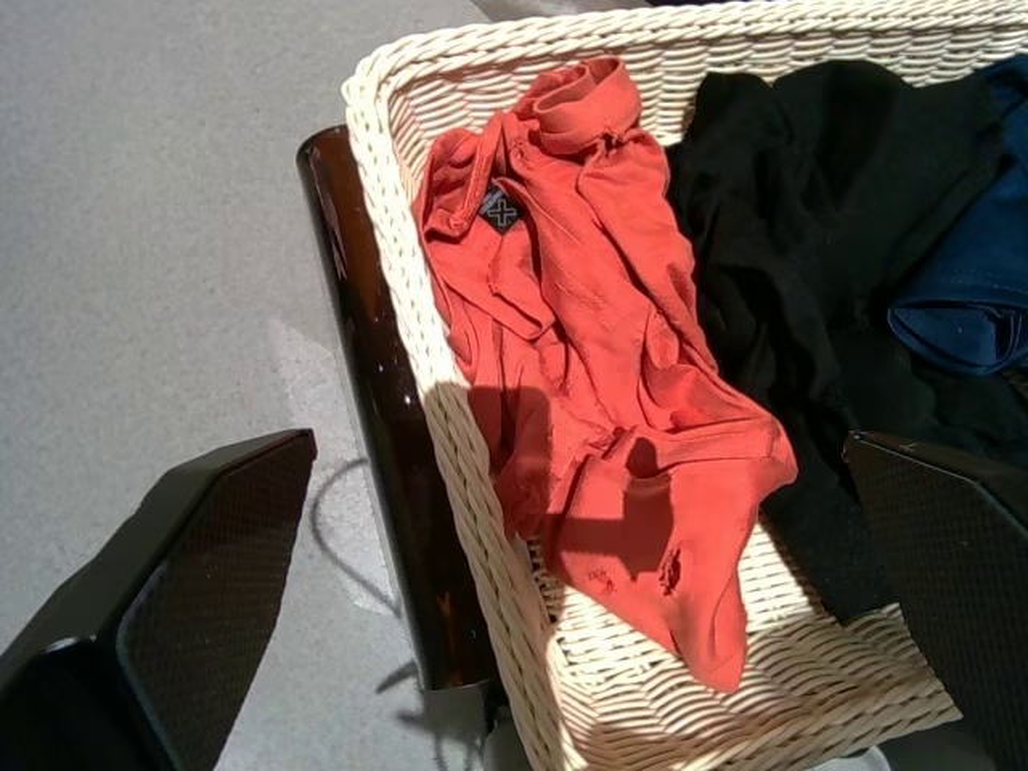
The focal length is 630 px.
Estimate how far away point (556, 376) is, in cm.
27.3
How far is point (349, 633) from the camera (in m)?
0.614
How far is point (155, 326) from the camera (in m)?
0.643
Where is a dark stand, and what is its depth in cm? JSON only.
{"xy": [378, 402], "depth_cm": 29.9}
